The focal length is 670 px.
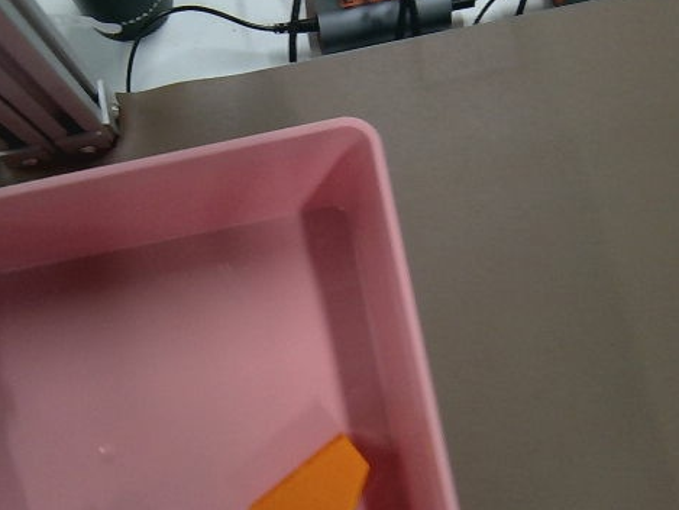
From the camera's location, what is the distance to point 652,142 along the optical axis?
38.7 centimetres

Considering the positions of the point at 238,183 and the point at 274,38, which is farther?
the point at 274,38

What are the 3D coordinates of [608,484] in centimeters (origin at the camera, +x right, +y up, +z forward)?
(13.9, -11.9, 35.2)

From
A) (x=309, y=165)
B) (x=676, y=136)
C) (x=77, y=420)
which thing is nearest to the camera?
(x=309, y=165)

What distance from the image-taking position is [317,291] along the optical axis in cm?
36.8

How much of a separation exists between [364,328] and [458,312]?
0.170 ft

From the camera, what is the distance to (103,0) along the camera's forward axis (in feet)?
1.53

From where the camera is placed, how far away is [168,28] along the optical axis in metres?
0.52

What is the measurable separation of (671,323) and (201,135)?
0.28 m

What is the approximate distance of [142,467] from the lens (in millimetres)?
349

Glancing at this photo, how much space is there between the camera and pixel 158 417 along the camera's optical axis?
35.4 cm

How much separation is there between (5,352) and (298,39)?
0.31m

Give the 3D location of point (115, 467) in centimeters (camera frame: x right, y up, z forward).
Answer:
(-12.0, -11.4, 34.9)

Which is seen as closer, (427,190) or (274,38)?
(427,190)

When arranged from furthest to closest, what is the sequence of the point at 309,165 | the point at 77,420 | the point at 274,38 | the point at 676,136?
1. the point at 274,38
2. the point at 676,136
3. the point at 77,420
4. the point at 309,165

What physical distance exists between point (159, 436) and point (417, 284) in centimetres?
16.2

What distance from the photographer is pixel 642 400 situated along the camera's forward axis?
1.181ft

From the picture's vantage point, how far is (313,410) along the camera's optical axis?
35.6 centimetres

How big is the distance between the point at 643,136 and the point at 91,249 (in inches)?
12.35

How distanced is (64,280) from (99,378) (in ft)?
0.20

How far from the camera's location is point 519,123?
388 millimetres

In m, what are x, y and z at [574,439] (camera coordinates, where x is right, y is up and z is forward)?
(0.123, -0.097, 0.356)

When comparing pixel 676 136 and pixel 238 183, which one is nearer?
pixel 238 183
